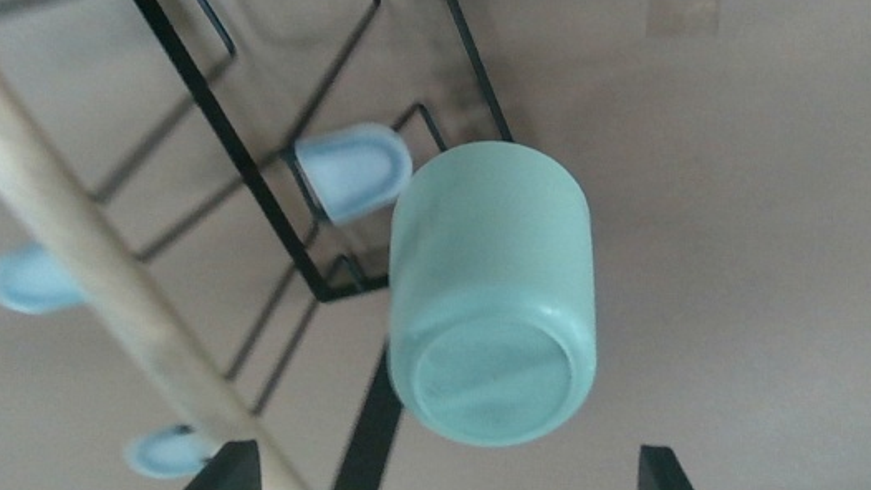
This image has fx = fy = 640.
Prompt: how far do the fingers have to go forward to get to the blue cup at pixel (x=490, y=240)
A. 0.043 metres B. 0.029 metres
Response: B

Prompt: sideways + vertical offset from gripper axis to the blue cup at pixel (x=490, y=240)
A. 0.009 metres right, then 0.052 metres up B. 0.009 metres right, then 0.052 metres down
Response: A

